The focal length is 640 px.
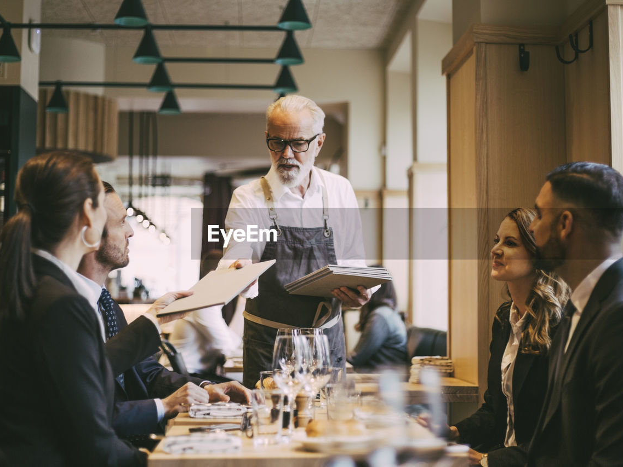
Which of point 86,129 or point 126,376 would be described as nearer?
point 126,376

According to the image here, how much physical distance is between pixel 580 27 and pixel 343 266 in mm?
1843

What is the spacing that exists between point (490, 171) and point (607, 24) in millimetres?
844

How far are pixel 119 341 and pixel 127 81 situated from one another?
21.1ft

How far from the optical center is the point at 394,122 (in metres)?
7.53

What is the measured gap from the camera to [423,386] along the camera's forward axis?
1.16 metres

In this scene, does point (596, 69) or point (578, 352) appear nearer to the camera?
point (578, 352)

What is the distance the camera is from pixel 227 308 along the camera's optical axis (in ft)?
38.9

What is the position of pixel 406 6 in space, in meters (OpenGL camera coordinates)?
(0.96, 2.28, -6.49)

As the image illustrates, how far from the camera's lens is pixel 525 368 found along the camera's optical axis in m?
2.12

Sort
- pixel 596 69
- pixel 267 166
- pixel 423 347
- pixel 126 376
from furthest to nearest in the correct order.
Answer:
1. pixel 267 166
2. pixel 423 347
3. pixel 596 69
4. pixel 126 376

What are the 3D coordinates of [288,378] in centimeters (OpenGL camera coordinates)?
(-6, -36, -160)

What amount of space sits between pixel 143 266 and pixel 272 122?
565 inches

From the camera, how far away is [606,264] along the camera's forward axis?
153 centimetres

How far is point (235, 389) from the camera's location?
2.07 metres

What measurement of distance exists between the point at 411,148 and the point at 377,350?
10.7 ft

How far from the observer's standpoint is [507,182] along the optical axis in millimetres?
3294

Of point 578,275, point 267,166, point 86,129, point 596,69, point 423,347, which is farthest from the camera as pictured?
point 267,166

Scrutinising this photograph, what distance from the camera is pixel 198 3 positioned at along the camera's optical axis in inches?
255

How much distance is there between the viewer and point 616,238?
1.53 meters

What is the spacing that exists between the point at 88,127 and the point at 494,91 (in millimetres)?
5458

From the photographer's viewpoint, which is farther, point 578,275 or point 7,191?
point 7,191

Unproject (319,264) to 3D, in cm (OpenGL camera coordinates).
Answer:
(3, -13, -263)
